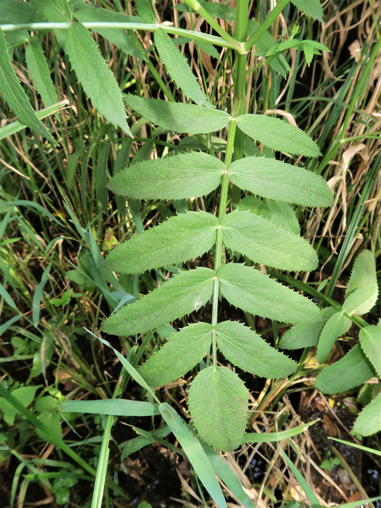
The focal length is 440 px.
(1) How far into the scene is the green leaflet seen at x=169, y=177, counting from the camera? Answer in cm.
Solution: 28.8 centimetres
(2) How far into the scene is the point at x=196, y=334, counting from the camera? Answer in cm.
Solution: 27.5 centimetres
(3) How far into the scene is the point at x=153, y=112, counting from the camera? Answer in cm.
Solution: 29.7 centimetres
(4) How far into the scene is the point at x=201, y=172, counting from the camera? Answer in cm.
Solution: 29.3 centimetres
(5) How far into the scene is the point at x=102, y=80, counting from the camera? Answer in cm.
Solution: 23.7 centimetres
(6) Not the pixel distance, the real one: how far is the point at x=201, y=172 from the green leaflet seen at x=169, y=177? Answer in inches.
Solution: 0.9 inches
